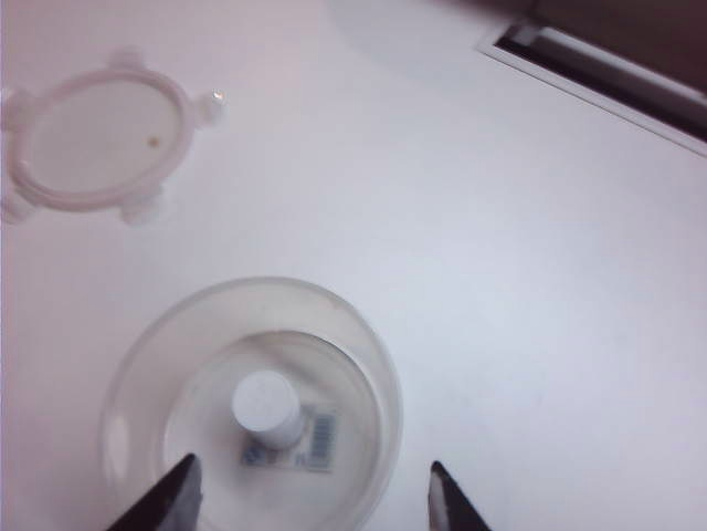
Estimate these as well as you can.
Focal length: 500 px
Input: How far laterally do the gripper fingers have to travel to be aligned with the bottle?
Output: Something like 41 millimetres left.
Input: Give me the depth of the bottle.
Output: 267 millimetres.
